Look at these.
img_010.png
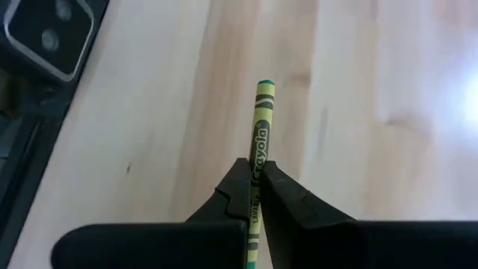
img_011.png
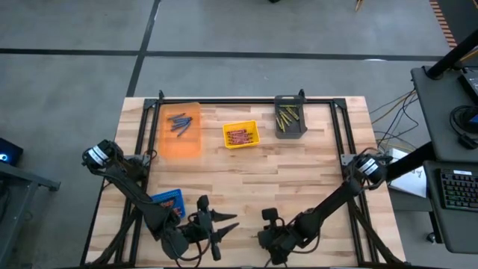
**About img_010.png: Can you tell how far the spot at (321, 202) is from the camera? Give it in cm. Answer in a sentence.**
I'd estimate 6.8 centimetres.

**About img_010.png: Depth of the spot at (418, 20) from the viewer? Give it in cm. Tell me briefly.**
Roughly 18.1 centimetres.

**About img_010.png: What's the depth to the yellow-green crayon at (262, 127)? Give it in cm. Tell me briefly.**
10.1 centimetres from the camera.

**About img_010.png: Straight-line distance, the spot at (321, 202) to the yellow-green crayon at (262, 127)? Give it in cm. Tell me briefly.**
About 4.2 centimetres.

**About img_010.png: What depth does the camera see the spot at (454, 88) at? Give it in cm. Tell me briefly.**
Roughly 17.1 centimetres from the viewpoint.

